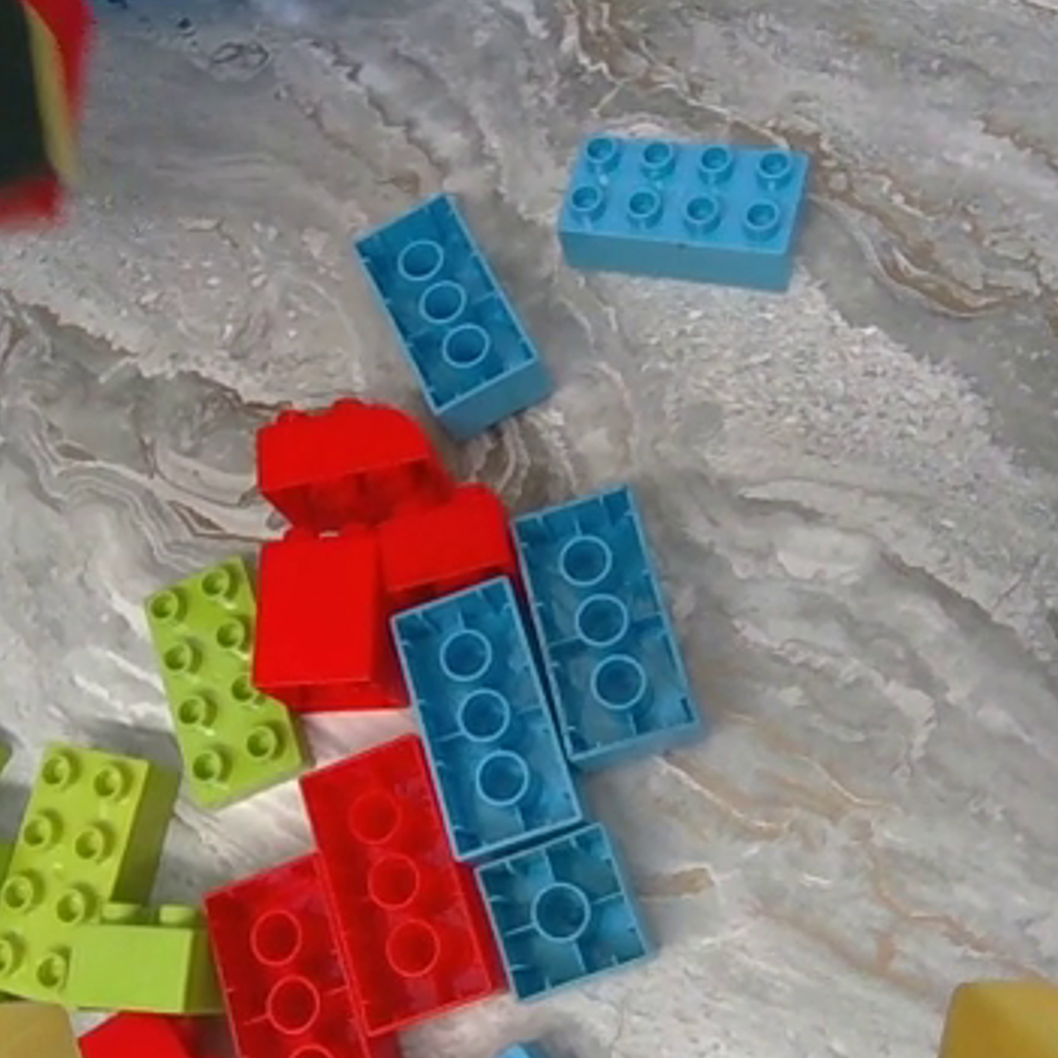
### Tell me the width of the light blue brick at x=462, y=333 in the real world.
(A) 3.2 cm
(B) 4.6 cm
(A)

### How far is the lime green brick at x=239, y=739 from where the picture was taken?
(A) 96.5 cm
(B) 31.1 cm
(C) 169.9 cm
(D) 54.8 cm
(B)

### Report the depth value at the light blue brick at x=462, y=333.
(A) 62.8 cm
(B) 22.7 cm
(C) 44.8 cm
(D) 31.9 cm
(D)

